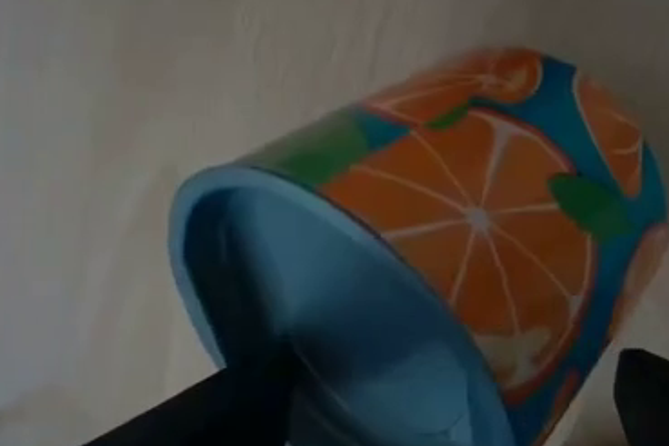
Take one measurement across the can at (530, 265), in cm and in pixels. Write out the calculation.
True span: about 7.6 cm
Edge pixels: (307, 366), (666, 205)
Span in pixels = sqrt((666 - 307)^2 + (366 - 205)^2) = 393 px
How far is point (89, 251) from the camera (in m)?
0.192
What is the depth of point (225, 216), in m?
0.102
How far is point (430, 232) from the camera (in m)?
0.078
